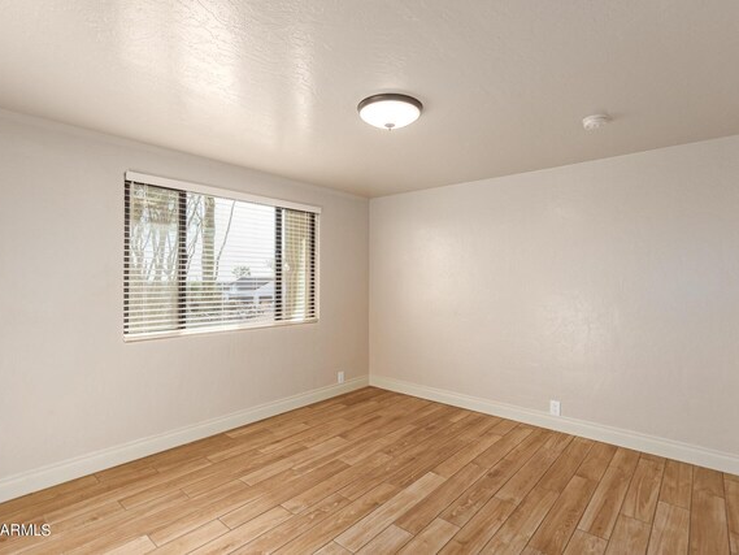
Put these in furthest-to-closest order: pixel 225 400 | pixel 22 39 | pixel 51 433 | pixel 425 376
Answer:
pixel 425 376
pixel 225 400
pixel 51 433
pixel 22 39

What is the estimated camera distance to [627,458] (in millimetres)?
2979

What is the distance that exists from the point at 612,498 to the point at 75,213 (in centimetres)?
406

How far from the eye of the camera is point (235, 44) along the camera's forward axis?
1751mm

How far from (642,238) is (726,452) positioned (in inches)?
65.9

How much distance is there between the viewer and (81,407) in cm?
274

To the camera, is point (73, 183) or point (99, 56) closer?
point (99, 56)

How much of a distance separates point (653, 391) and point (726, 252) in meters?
1.18

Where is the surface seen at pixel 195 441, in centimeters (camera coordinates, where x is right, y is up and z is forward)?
(-149, -140, 332)

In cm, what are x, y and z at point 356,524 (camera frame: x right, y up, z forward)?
(-7, -139, 218)

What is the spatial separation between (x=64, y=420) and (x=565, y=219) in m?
4.27

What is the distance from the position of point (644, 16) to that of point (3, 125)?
3520 millimetres

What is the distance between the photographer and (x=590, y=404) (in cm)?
337

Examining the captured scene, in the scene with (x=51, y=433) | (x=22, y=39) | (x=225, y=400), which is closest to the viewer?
(x=22, y=39)

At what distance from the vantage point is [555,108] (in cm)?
235

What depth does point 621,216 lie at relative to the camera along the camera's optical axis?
10.6 feet

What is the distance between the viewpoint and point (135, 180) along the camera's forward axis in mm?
3003

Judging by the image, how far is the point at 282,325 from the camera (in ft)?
13.3

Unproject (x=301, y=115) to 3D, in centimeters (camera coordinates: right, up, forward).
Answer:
(-43, 104, 249)

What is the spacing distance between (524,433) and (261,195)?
3353 millimetres

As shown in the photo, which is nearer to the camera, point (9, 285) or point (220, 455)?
point (9, 285)

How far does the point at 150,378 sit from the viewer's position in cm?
309

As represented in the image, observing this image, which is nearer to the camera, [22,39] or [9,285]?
[22,39]
